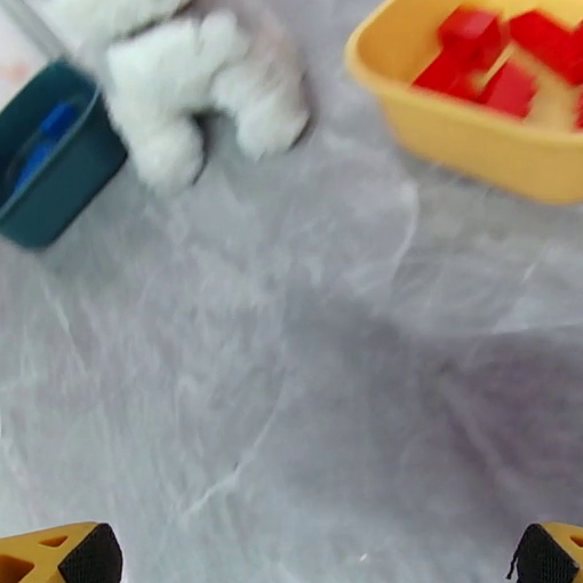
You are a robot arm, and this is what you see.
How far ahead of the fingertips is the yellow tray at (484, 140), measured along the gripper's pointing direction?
The yellow tray at (484, 140) lies ahead of the gripper tips, along the gripper axis, by 15.4 centimetres.
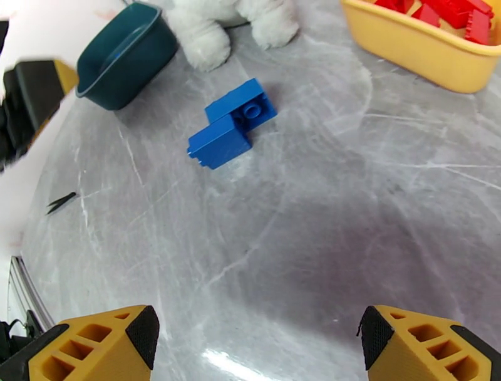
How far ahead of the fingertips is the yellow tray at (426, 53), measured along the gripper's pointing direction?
The yellow tray at (426, 53) lies ahead of the gripper tips, along the gripper axis, by 10.7 centimetres.
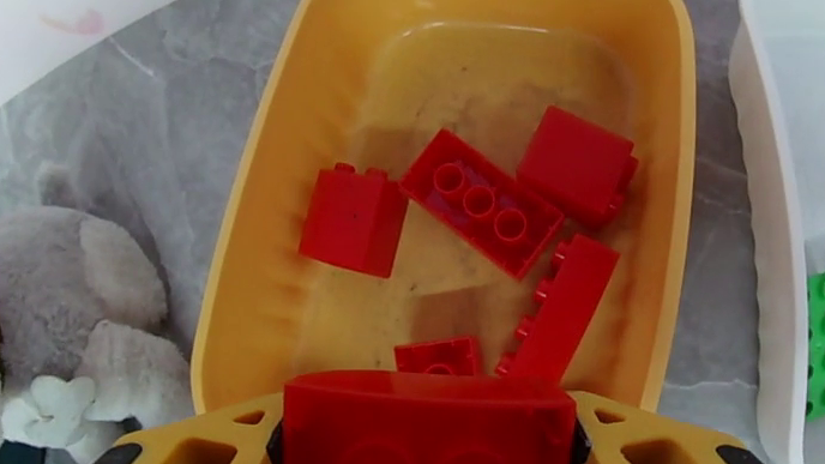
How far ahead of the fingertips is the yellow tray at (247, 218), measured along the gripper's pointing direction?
The yellow tray at (247, 218) lies ahead of the gripper tips, along the gripper axis, by 10.2 centimetres.
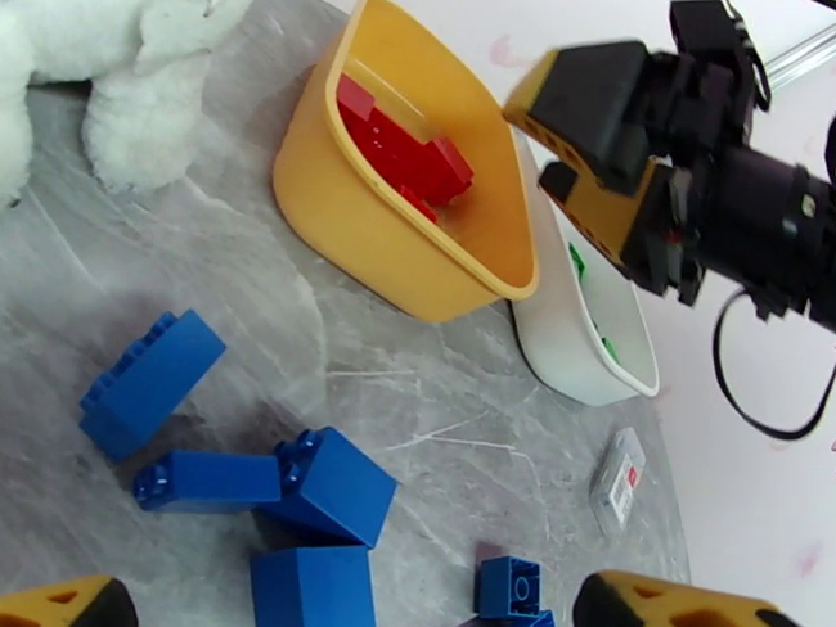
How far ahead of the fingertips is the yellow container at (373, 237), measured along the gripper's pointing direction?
The yellow container at (373, 237) lies ahead of the gripper tips, along the gripper axis, by 18.9 centimetres.
